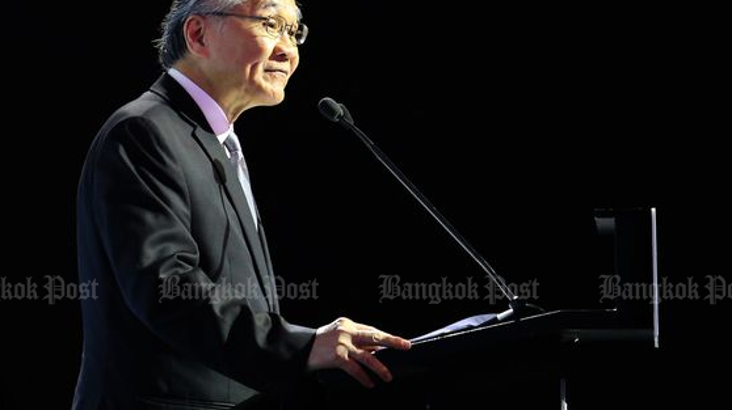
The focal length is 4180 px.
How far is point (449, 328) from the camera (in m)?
5.593
